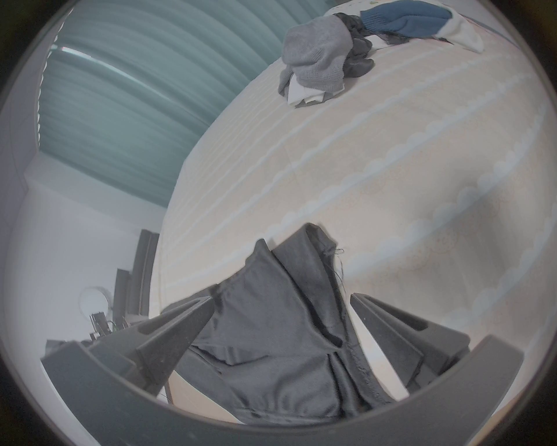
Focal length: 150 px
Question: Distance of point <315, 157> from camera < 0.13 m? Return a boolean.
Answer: false

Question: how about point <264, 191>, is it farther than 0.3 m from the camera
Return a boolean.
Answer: false

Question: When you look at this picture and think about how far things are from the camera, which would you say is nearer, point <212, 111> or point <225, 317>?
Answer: Point <225, 317> is closer to the camera.

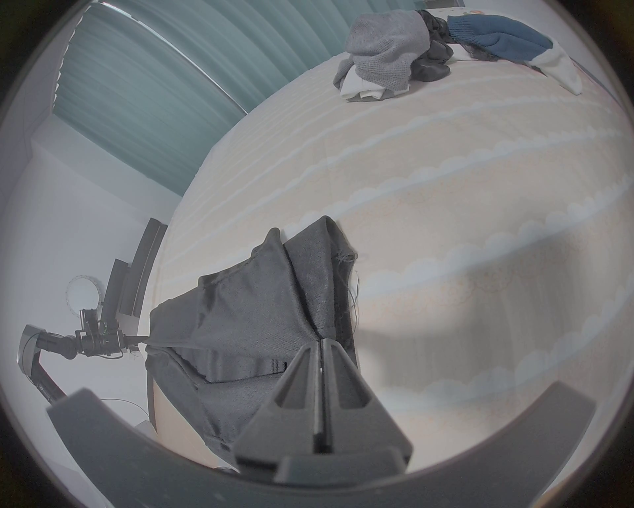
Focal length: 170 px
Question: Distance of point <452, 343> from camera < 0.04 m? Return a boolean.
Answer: false

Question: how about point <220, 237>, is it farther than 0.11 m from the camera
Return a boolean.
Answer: true

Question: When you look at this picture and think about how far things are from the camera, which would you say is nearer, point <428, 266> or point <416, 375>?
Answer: Point <416, 375> is closer to the camera.

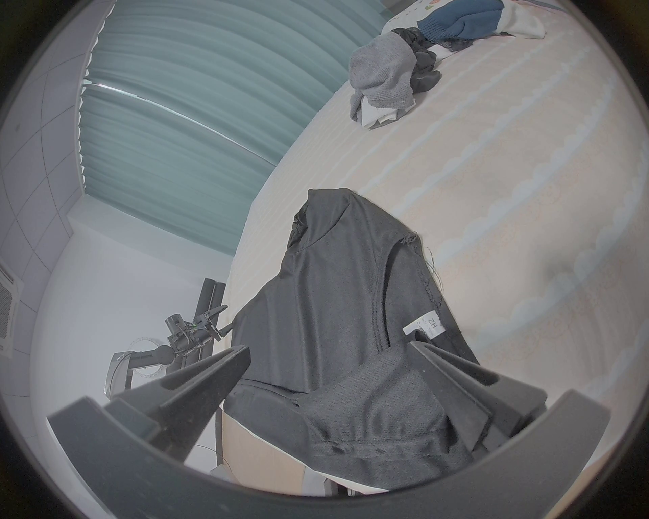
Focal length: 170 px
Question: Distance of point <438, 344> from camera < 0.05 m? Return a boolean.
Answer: false

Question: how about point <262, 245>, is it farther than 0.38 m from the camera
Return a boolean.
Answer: true

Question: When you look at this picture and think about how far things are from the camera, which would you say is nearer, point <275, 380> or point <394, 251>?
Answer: Point <394, 251> is closer to the camera.

